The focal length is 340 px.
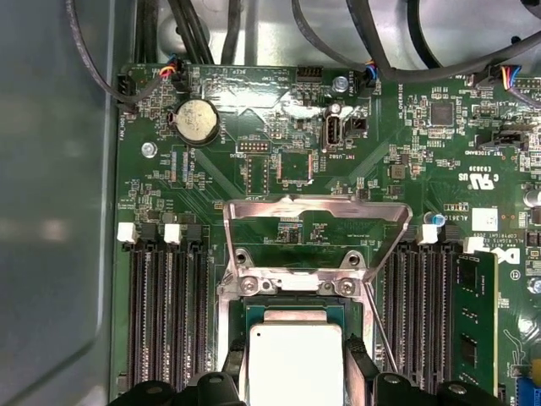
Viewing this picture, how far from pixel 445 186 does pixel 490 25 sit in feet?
0.321

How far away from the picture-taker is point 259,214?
0.165 metres

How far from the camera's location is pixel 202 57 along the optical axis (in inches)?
7.08

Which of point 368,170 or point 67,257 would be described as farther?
point 368,170

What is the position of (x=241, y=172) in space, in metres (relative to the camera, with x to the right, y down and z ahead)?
(-0.014, -0.018, 0.166)

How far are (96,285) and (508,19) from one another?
257 millimetres

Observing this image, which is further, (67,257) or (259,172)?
(259,172)

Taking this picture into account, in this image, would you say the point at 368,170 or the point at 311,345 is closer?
the point at 311,345

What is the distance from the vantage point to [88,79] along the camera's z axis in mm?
143

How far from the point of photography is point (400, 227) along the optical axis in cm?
16.5

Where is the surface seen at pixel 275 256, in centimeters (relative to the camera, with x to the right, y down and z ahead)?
(0.3, 2.4, 16.5)

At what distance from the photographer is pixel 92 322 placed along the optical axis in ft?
0.494

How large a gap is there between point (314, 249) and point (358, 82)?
0.281ft

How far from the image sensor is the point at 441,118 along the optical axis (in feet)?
0.551

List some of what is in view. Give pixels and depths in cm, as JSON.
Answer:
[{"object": "cpu cover", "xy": [371, 209], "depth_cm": 16.6}, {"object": "glossy green circuit board", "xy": [212, 194], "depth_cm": 16.6}]

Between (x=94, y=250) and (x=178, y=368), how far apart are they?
0.069 metres

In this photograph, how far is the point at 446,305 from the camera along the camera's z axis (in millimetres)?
161

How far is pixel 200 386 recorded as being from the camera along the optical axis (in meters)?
0.105
